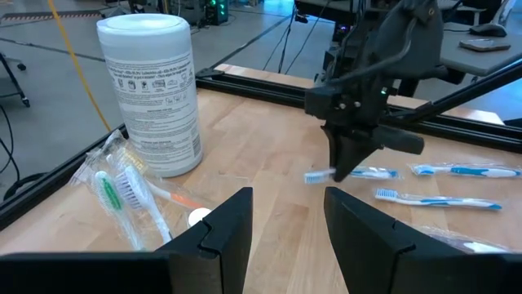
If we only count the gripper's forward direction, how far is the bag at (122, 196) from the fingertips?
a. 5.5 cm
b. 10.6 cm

a.

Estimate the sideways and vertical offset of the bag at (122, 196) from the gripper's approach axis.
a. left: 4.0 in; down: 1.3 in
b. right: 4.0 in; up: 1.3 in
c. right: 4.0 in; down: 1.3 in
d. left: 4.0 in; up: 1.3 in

a.

